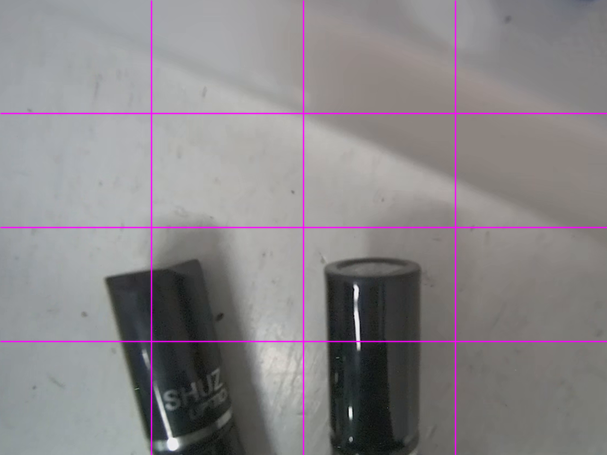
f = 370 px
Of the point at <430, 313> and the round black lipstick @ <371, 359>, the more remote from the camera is the point at <430, 313>.
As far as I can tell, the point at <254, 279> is 9.9 centimeters from the camera.
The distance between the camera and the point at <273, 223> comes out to 9.6 centimeters.
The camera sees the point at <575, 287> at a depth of 8.3 centimeters.
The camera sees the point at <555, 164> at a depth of 8.1 centimeters.
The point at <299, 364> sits 9.9 centimeters from the camera.
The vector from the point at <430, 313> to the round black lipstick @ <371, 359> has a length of 2.9 centimeters.
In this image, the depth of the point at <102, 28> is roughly 9.8 centimeters.
